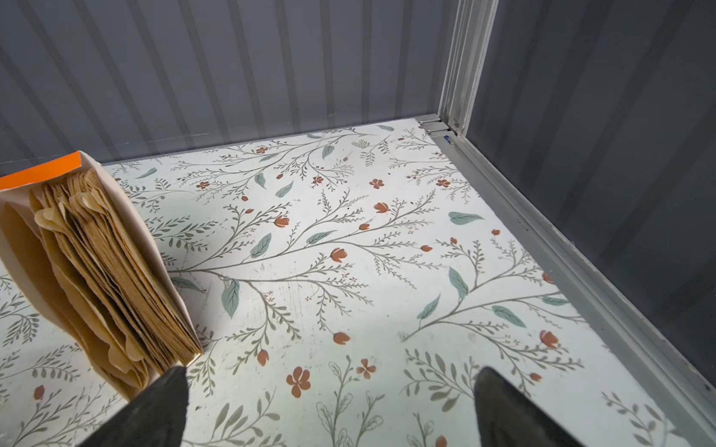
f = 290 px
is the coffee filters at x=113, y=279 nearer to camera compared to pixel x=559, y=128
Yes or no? Yes.
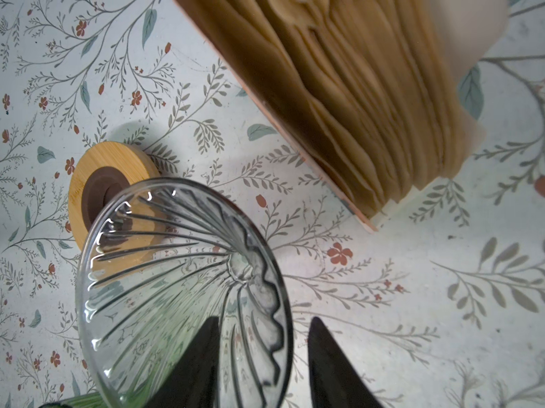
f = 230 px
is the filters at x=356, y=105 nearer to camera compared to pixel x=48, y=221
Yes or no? Yes.
